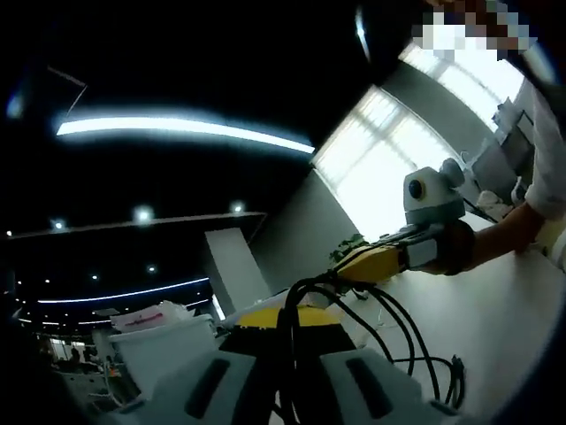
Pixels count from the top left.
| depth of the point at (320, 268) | 313.9 cm |
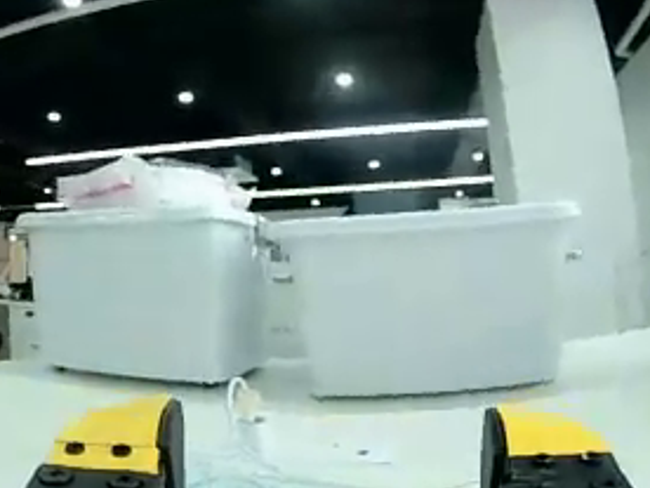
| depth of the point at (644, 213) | 360.3 cm |
